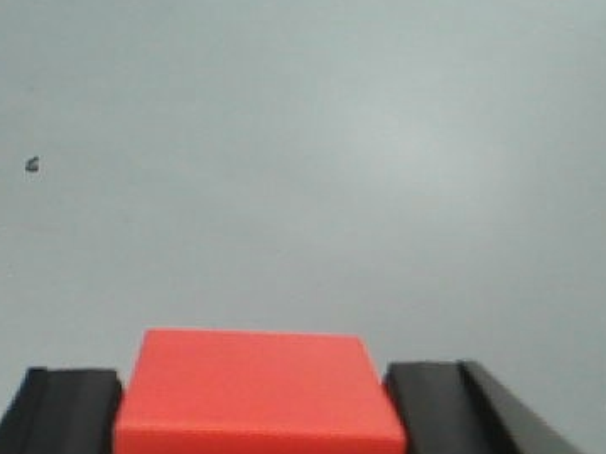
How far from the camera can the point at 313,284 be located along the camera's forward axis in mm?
1318

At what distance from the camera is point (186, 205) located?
141.7cm

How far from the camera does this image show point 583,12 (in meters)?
1.71

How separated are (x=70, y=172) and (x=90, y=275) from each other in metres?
0.23

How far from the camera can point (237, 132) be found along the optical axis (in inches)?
59.97

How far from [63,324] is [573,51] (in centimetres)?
107.6

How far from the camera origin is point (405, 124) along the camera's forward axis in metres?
1.53

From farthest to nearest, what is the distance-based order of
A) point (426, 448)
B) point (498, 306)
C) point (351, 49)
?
point (351, 49), point (498, 306), point (426, 448)

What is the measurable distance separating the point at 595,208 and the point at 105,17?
40.89 inches

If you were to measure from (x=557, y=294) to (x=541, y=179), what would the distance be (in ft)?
0.76

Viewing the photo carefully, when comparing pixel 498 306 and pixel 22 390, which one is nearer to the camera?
pixel 22 390

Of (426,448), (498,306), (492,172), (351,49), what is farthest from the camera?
(351,49)

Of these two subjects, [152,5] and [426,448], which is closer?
[426,448]

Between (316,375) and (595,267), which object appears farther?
(595,267)

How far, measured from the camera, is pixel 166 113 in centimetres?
155.4

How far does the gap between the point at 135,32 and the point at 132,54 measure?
70 millimetres

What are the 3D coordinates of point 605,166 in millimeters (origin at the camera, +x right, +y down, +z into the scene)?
(508, -104, 1456)

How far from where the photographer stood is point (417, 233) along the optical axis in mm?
1376

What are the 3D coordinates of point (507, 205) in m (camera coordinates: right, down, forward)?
(0.335, -0.037, 1.409)

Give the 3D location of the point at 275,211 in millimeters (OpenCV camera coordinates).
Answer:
(-46, -26, 1409)

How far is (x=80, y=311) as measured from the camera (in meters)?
1.28

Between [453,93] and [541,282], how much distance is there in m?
0.43

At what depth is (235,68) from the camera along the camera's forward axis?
1637 millimetres
